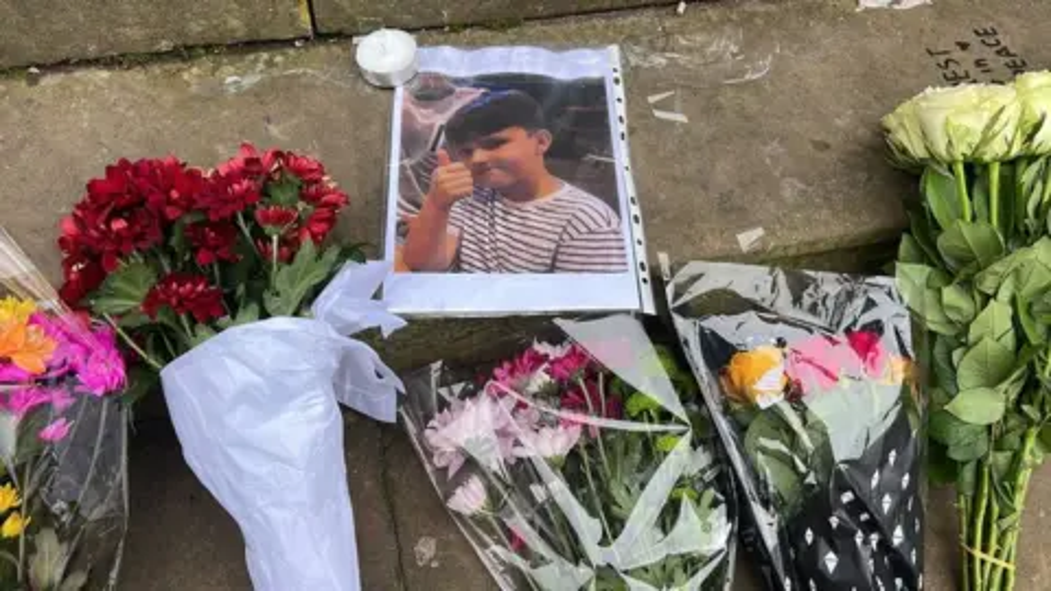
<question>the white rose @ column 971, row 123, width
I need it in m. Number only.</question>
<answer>0.08</answer>
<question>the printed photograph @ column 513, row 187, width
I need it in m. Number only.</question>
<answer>0.21</answer>
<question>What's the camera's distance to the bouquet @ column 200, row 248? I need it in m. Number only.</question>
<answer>1.23</answer>
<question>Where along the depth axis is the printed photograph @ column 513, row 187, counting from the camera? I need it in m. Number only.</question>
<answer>1.46</answer>
